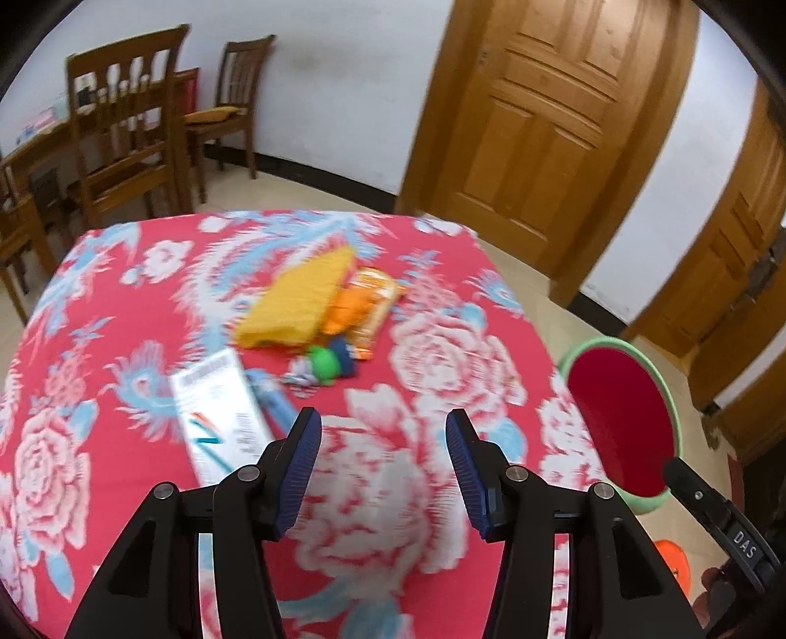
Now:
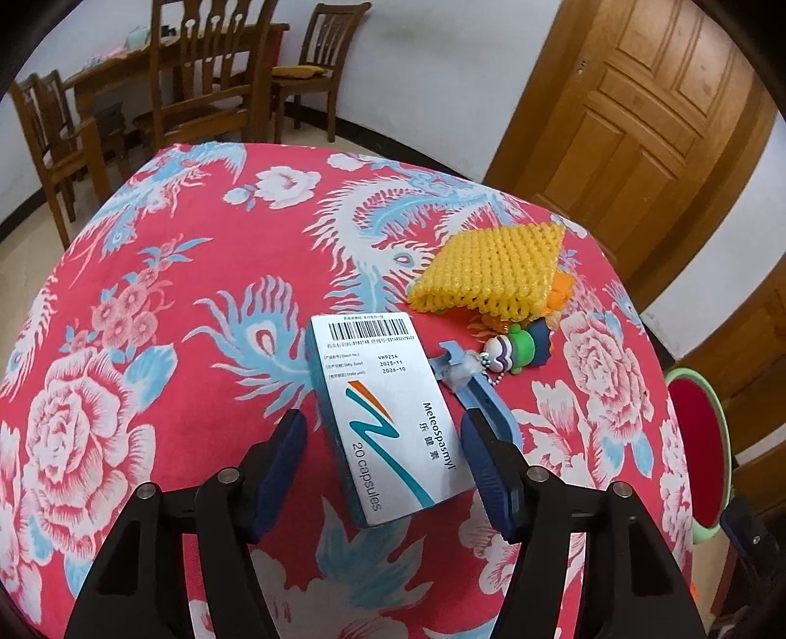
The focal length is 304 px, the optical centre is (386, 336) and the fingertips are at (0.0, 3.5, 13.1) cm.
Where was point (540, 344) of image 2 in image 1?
[342, 357]
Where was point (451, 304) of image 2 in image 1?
[258, 340]
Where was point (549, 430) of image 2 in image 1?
[363, 430]
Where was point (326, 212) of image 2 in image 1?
[189, 278]
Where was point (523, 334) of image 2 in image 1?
[322, 352]
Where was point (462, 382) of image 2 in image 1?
[265, 399]
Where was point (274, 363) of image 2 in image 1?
[150, 401]
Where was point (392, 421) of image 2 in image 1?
[219, 432]
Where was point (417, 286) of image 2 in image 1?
[238, 329]
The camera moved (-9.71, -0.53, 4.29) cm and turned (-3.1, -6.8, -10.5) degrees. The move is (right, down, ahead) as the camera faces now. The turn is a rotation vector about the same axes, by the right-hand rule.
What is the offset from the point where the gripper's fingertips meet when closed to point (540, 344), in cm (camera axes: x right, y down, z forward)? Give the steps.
Same point in image 1: (342, 357)
Lens distortion: too large to triangulate
Depth ≈ 16.1 cm
Right of the camera ≈ 8.9 cm
Down from the camera ≈ 0.5 cm
From the fingertips = (right, down, depth) - fingertips = (8.9, 0.5, 16.1) - (0.0, 3.5, 13.1) = (8.9, -3.0, 3.0) cm
Between the fingers? no
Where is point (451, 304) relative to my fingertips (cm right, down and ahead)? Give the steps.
Same point in image 1: (258, 340)
Lens distortion: small
Without the rotation = (258, 340) rotated by (3.1, 6.8, 10.5) degrees = (301, 304)
Parallax in x = 301 - 451 = -150 px
Pixels from centre = 301 - 386 = -85 px
Depth = (focal length * move right - pixels from centre * move ahead) / parallax = (304 * (-9.71) - (-85) * 4.29) / (-150) = (-2951.84 - (-364.65)) / (-150) = -2587.19 / (-150) = 17.2 cm
Right of the camera = (x - centre x) * depth / focal length = (451 - 386) * 17.2 / 304 = 3.7 cm
Down from the camera = (y - centre y) * depth / focal length = (304 - 336) * 17.2 / 304 = -1.8 cm
From the fingertips = (right, down, depth) - fingertips = (3.7, -1.8, 17.2) - (0.0, 3.5, 13.1) = (3.7, -5.3, 4.1) cm
Between the fingers? no
